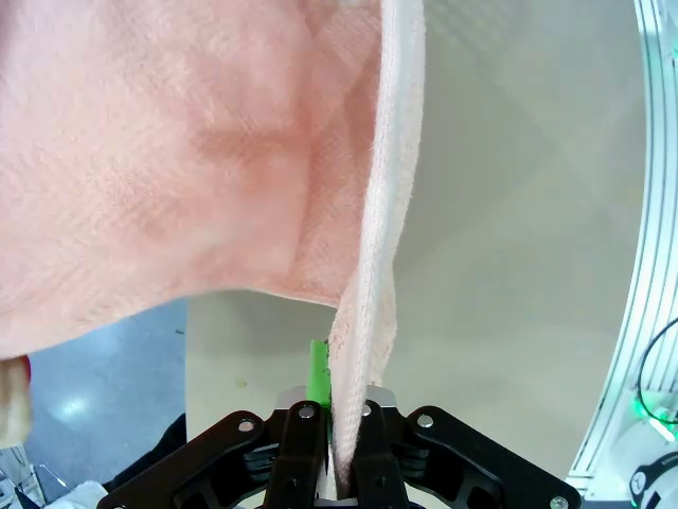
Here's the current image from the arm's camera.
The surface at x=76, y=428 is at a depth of 78.5 inches.
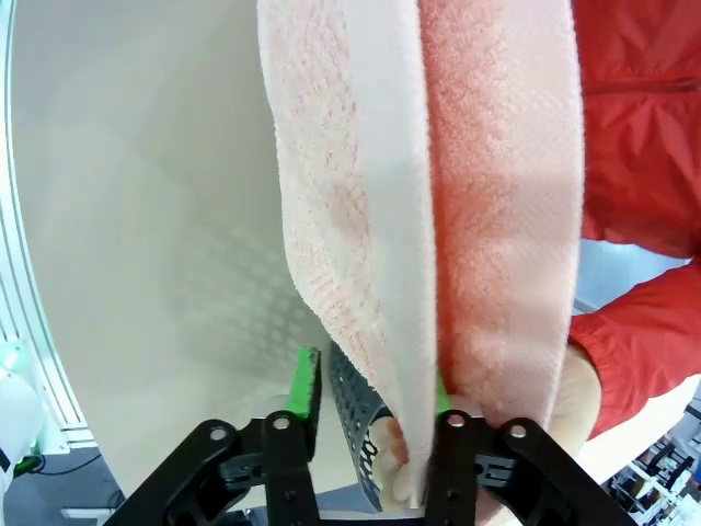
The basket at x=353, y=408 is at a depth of 15.3 inches.
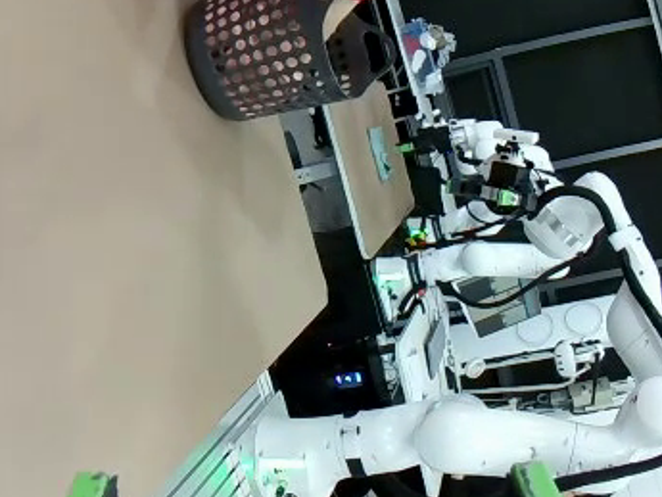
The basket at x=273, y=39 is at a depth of 34.6 inches.
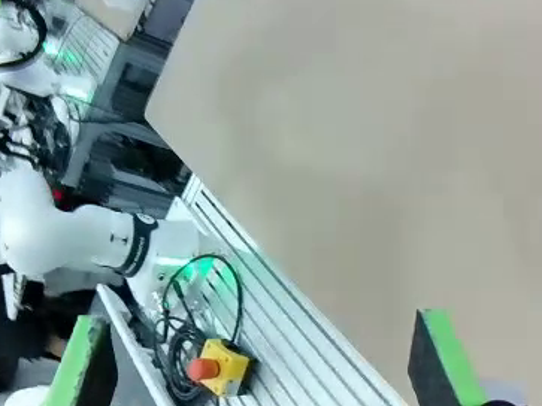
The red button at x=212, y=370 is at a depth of 33.4 inches.
